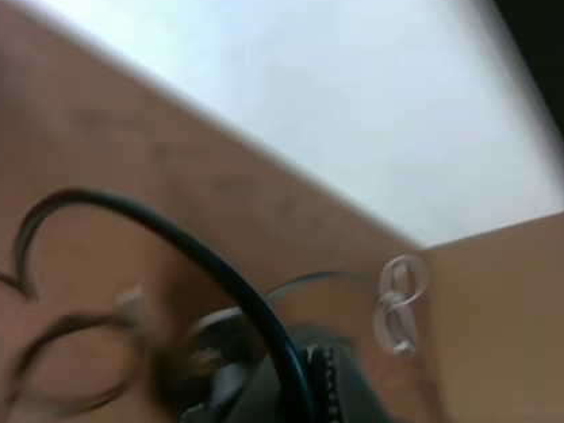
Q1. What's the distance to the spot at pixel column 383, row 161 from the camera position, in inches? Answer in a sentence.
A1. The z-distance from the camera to the spot at pixel column 383, row 161 is 30.6 inches.

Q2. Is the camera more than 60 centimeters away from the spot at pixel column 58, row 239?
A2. No

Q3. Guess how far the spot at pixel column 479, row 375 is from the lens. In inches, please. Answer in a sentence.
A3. The depth of the spot at pixel column 479, row 375 is 37.6 inches.

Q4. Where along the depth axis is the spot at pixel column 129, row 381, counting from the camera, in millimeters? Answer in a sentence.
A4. The spot at pixel column 129, row 381 has a depth from the camera of 456 millimeters.

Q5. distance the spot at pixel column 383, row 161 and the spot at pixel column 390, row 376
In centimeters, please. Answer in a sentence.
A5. Between the spot at pixel column 383, row 161 and the spot at pixel column 390, row 376, the distance is 41.6 centimeters.

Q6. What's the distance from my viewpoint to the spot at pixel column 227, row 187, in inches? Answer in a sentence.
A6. Measured from the camera, the spot at pixel column 227, row 187 is 25.3 inches away.

